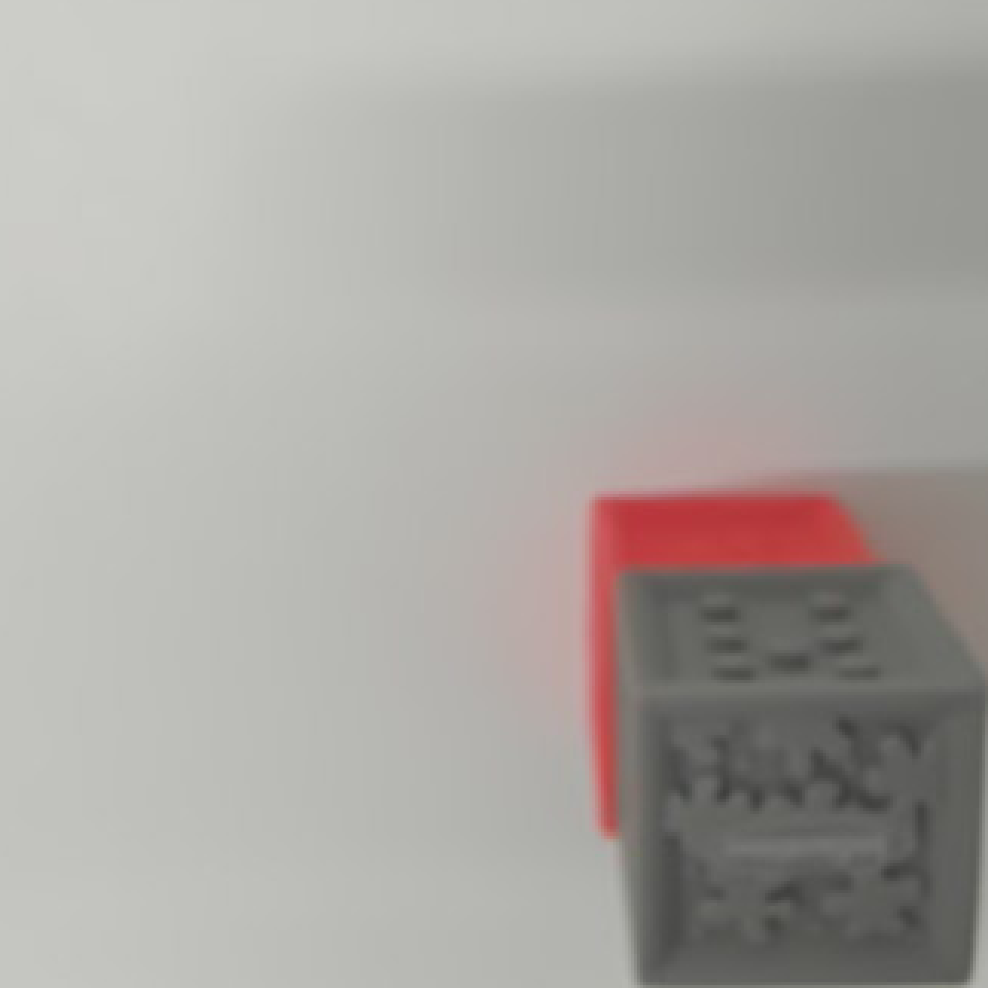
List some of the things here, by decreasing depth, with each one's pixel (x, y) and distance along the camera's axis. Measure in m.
- red cube: [715, 532]; 0.318 m
- gray cube: [800, 751]; 0.238 m

